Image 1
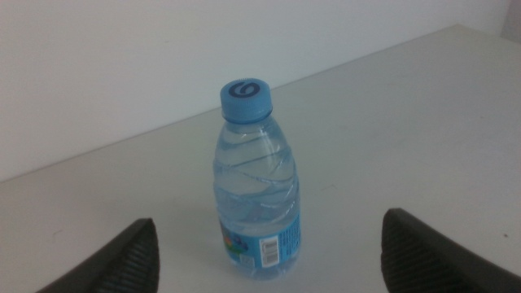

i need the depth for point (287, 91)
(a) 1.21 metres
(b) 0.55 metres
b
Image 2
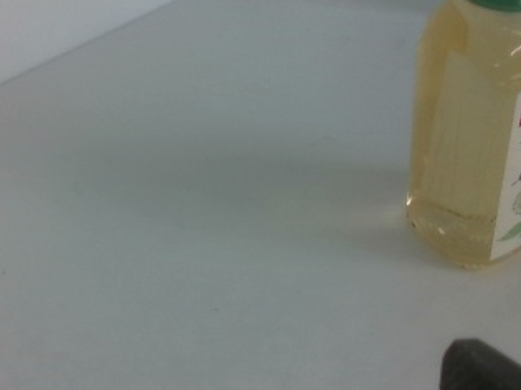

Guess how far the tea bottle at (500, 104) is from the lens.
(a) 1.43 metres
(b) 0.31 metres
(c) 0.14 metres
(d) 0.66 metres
b
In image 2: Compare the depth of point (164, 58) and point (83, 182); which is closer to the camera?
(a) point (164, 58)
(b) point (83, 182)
b
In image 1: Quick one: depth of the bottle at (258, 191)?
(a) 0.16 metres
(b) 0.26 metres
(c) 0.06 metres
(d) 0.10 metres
b
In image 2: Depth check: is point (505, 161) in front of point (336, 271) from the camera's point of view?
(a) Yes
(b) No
a
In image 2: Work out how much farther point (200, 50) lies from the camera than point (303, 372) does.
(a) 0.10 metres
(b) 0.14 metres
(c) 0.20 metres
c
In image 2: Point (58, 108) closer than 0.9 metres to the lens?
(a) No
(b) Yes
b
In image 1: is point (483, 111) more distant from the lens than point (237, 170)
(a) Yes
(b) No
a
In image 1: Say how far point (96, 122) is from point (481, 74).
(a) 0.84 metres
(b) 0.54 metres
b
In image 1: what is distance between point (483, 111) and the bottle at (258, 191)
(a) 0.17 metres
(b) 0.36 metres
b
